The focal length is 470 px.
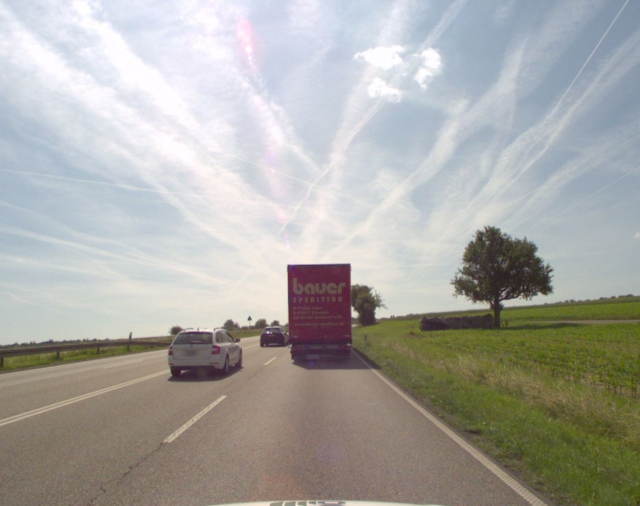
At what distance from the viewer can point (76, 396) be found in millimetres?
10171

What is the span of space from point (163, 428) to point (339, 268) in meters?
12.7

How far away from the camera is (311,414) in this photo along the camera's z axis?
769 centimetres

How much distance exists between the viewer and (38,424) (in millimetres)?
7078

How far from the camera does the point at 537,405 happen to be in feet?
25.9

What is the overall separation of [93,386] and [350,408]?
761 cm

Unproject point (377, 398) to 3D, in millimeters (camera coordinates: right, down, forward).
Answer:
(1169, 2890, 9247)

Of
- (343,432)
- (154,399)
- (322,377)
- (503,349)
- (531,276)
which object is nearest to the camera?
(343,432)

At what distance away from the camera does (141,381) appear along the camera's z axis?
1266 centimetres

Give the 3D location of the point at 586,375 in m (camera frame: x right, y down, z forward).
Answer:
(8.94, 4.08, 15.83)

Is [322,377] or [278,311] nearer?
[322,377]

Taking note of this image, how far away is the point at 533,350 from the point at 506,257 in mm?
30106

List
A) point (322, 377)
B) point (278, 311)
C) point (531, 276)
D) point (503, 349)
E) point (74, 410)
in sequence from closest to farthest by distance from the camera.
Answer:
point (74, 410) → point (322, 377) → point (278, 311) → point (503, 349) → point (531, 276)

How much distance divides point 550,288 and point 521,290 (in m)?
4.68

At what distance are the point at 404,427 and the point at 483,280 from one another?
50.6m

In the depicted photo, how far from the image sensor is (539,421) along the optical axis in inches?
261

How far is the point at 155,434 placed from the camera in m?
6.31

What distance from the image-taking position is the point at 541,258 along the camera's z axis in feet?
168

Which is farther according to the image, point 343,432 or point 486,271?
point 486,271

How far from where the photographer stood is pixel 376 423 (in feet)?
22.7

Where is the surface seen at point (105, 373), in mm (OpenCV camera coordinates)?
(-7460, 4107, 15680)

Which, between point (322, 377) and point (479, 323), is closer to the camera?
point (322, 377)

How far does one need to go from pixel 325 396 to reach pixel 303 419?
247cm
